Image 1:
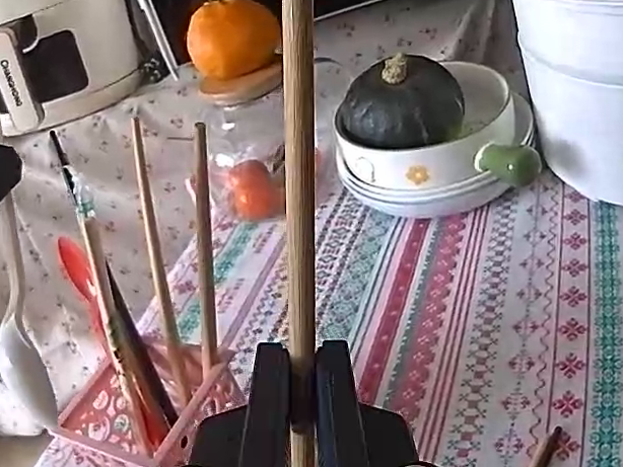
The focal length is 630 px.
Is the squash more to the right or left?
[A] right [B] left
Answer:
[A] right
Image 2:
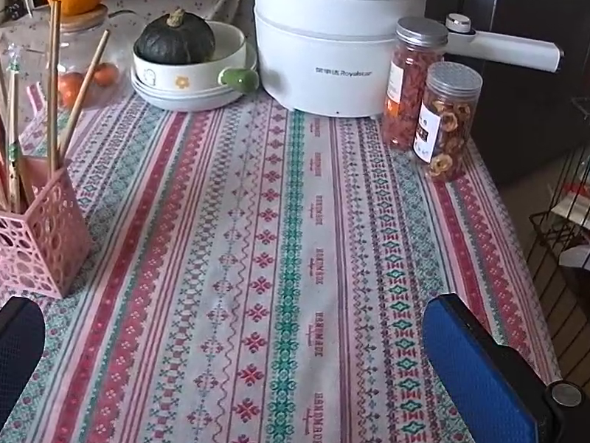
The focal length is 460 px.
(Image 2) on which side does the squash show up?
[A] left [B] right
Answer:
[A] left
